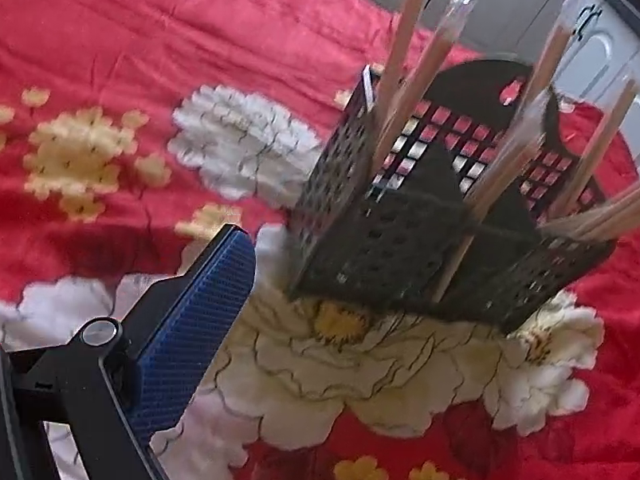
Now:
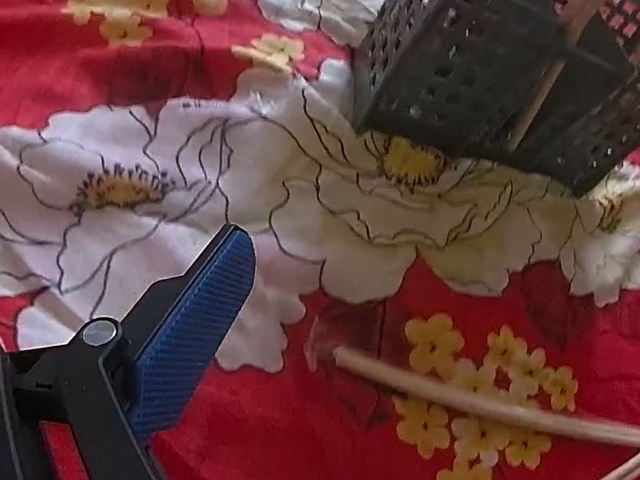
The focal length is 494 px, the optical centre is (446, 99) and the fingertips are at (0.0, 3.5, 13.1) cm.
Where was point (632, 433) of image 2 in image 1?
out of view
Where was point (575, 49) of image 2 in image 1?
[481, 226]
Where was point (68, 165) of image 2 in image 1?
[44, 337]
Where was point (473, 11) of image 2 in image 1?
[381, 205]
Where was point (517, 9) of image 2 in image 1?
[422, 201]
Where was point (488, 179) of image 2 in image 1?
[412, 333]
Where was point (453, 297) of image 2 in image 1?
[378, 440]
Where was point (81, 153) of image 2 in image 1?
[53, 328]
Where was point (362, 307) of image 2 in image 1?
[296, 452]
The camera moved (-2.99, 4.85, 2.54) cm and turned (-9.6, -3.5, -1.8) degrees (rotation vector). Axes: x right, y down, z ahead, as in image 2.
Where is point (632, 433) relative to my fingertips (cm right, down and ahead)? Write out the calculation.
In image 1: out of view, so can't triangulate
Depth ≈ 19.8 cm
Right of the camera ≈ 9.6 cm
Down from the camera ≈ 17.3 cm
Offset = (right, down, depth) - fingertips = (9.6, 17.3, 19.8) - (0.0, 3.5, 13.1) = (9.6, 13.8, 6.7) cm
Between the fingers? no
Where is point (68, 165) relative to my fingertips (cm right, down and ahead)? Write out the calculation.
In image 1: (44, 337)
Lens distortion: too large to triangulate
Depth ≈ 14.0 cm
Right of the camera ≈ -13.9 cm
Down from the camera ≈ 2.4 cm
Offset = (right, down, depth) - fingertips = (-13.9, 2.4, 14.0) - (0.0, 3.5, 13.1) = (-13.9, -1.1, 0.9) cm
Between the fingers? no
